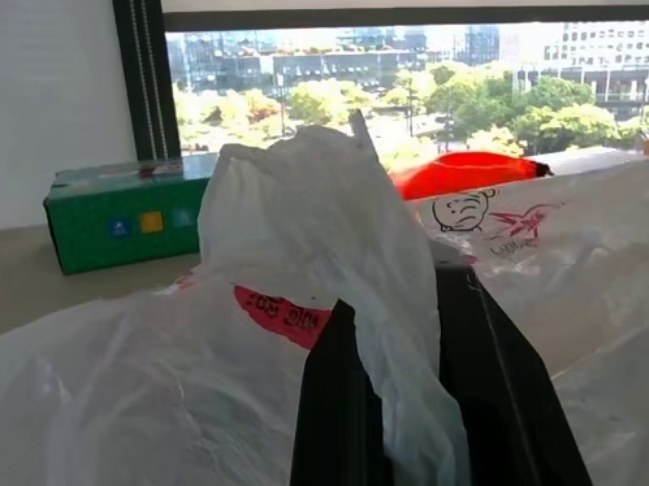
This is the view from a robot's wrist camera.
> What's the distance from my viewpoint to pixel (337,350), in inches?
The camera is separated from pixel (337,350) by 2.7 inches.
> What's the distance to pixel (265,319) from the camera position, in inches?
The camera sees pixel (265,319) at a depth of 4.3 inches.
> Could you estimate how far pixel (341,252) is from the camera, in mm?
The range from the camera to pixel (341,252) is 75 millimeters.
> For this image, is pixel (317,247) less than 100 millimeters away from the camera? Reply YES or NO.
YES
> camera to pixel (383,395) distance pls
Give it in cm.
Measured from the camera, pixel (383,395) is 6.4 centimeters away.
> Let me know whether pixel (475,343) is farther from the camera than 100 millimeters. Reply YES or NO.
NO
